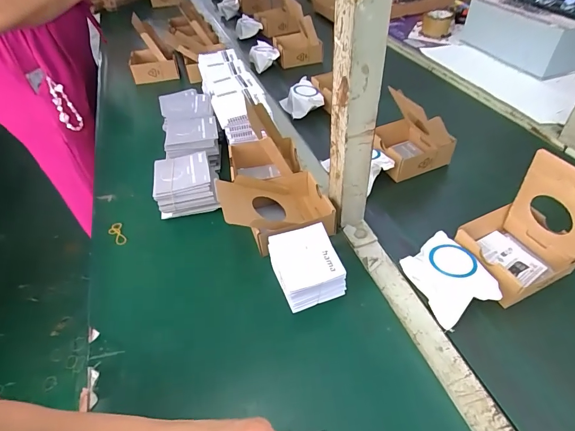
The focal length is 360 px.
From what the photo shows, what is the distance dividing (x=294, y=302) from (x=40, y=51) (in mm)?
781

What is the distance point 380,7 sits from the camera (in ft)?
1.087

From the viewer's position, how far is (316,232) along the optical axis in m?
0.441

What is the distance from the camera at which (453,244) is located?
45.7 centimetres

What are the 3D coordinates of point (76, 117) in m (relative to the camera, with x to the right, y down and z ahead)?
(-0.501, -0.234, 0.851)

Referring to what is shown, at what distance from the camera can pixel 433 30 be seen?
997 millimetres

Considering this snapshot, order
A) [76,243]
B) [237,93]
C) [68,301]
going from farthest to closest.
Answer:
1. [76,243]
2. [68,301]
3. [237,93]

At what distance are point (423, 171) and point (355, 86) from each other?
11.61 inches

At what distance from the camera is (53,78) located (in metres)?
0.796

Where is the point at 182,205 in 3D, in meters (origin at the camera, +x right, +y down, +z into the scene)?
(-0.154, -0.015, 0.530)

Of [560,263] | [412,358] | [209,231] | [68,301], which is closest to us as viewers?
[412,358]

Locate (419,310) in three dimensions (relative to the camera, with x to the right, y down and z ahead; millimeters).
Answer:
(159, 115, 433)

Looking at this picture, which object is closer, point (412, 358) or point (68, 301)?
point (412, 358)

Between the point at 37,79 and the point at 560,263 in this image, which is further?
the point at 37,79

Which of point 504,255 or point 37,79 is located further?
point 37,79

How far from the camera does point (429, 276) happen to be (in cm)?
45.1

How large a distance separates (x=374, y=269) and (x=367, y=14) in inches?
11.69

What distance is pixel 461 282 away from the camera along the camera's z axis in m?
0.427

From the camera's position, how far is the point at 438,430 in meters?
0.353

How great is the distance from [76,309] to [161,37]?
955 millimetres

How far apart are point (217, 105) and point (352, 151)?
290 mm

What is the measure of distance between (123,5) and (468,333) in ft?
4.912

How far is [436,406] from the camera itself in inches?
14.37
